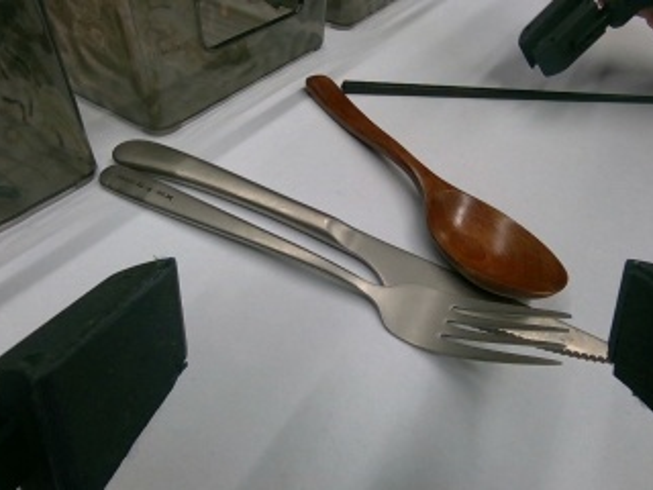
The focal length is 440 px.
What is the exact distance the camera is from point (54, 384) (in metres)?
0.06

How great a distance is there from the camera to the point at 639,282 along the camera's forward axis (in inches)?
2.88

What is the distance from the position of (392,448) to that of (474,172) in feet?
0.49

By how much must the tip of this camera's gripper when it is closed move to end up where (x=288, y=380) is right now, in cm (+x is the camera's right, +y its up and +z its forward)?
(-2.9, -3.6, 3.1)

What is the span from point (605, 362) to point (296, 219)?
5.10 inches

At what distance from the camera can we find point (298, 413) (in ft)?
0.45

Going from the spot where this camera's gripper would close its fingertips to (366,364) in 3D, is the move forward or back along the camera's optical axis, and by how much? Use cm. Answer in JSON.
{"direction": "forward", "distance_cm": 3.6}

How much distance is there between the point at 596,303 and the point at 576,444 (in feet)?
0.21

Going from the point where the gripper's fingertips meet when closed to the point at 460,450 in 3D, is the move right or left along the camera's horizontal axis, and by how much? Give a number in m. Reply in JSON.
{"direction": "right", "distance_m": 0.023}

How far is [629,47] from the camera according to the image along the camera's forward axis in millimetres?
366

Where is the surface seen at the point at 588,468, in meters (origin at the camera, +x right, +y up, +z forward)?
(0.081, -0.069, 0.129)

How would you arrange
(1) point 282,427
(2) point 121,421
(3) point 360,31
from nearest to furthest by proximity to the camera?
(2) point 121,421 → (1) point 282,427 → (3) point 360,31

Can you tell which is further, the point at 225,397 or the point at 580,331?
the point at 580,331

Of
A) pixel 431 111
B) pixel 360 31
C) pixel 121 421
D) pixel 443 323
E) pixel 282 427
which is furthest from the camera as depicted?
pixel 360 31

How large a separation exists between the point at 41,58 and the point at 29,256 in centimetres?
7.1

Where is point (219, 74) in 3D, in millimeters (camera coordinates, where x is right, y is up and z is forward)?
(-55, 89, 235)

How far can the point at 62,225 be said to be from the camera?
181 millimetres

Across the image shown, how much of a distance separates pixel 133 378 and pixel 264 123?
18.9cm

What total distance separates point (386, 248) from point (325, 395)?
0.218 feet

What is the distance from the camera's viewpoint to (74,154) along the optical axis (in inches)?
7.40

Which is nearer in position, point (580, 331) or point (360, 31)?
point (580, 331)

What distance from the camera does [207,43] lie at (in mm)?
218

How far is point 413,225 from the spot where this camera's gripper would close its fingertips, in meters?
0.09

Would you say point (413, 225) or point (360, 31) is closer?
point (413, 225)

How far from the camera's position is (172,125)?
0.23 meters

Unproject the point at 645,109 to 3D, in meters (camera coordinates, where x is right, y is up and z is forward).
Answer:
(0.224, 0.095, 0.293)

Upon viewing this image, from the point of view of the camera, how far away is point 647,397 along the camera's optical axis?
0.07 m
